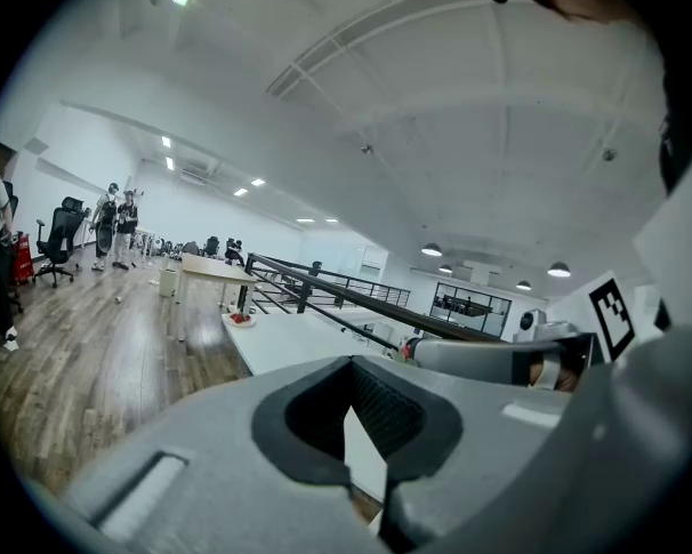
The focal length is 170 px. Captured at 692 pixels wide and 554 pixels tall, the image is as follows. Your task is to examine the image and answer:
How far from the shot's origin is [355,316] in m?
4.828

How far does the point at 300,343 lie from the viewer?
0.796m

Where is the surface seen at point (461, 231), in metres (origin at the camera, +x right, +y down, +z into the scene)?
(3.834, -1.506, 4.953)

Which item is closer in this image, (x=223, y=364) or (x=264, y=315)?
(x=264, y=315)

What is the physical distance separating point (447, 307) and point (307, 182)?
23.820 ft

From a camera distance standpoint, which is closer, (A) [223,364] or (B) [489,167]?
(A) [223,364]

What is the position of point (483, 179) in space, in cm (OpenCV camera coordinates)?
(293.2, -207.0, 277.8)

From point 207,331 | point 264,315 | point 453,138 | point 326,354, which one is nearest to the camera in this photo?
point 326,354

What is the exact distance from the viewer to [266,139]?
204.9cm

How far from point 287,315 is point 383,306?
2.011 ft

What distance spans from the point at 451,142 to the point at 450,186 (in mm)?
1265

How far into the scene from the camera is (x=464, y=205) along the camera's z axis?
12.357 ft

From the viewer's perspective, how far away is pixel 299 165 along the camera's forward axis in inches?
101.84

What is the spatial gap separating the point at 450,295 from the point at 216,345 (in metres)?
8.022

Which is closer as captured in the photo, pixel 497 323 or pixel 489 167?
pixel 489 167

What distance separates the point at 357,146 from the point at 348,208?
52.10 inches

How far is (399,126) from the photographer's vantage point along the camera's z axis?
233.0 cm

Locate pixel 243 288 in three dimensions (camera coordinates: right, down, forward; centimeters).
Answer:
(-158.0, 18.2, 245.6)

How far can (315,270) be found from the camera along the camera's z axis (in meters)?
3.703

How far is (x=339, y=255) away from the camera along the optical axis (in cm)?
683.7

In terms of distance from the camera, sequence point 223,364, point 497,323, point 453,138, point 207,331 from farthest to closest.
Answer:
point 497,323 > point 453,138 > point 207,331 > point 223,364

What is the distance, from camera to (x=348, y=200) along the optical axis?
363.7 cm

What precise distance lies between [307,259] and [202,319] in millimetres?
5535
